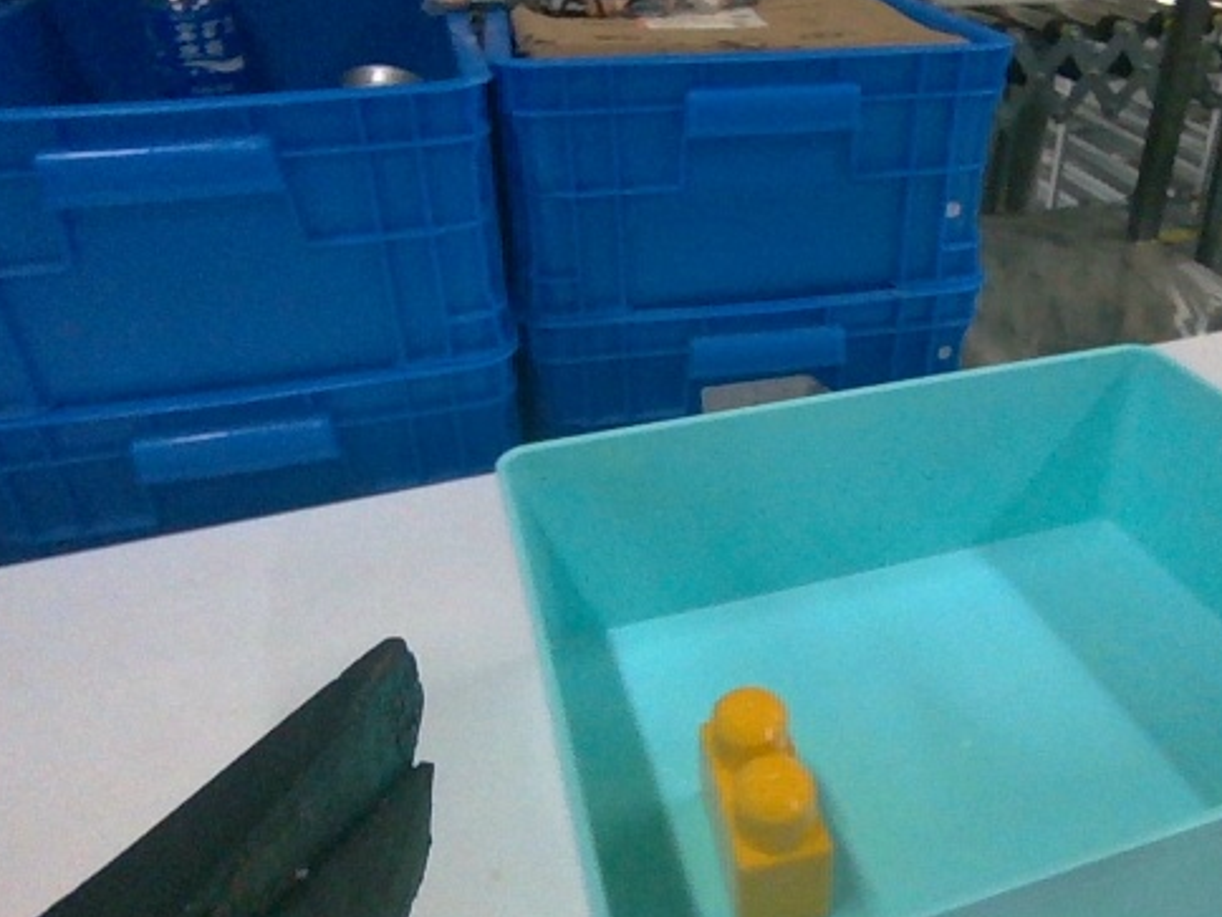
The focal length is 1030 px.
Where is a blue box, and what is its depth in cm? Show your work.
Position in the image: (753, 175)
Opposite edges: (505, 173), (992, 118)
Size in pixels = √((992 − 505)² + (173 − 118)²) = 490 px
Physical size ≈ 30.6 cm
Depth = focal length × physical size ÷ size in pixels = 1030 × 30.6 ÷ 490 = 64.3 cm
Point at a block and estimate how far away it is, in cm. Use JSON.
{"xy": [761, 789], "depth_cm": 31.2}
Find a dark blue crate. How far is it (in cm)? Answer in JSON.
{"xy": [629, 370], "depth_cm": 66.4}
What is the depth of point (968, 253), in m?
0.698
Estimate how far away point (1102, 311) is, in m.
1.470
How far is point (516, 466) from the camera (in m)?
0.403
